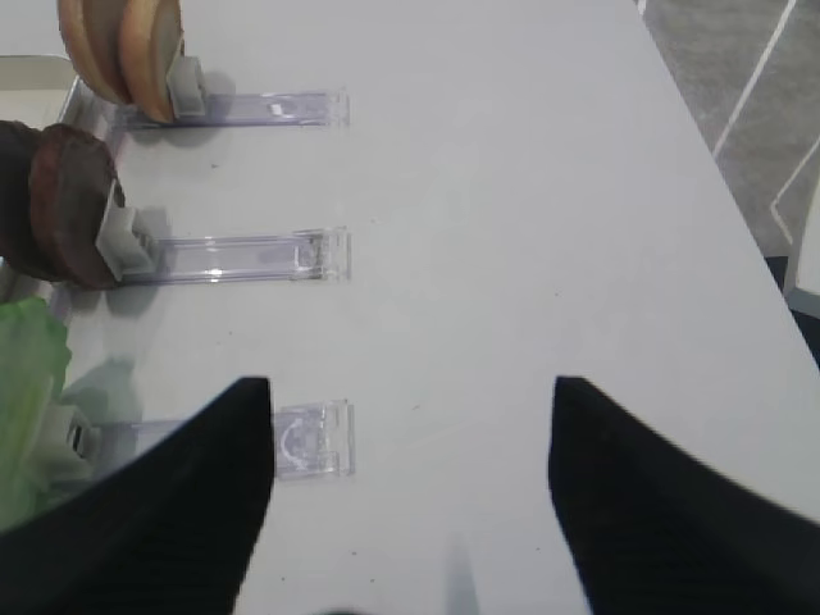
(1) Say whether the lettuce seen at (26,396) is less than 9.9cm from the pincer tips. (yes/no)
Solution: no
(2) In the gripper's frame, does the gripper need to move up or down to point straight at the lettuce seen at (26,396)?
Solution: down
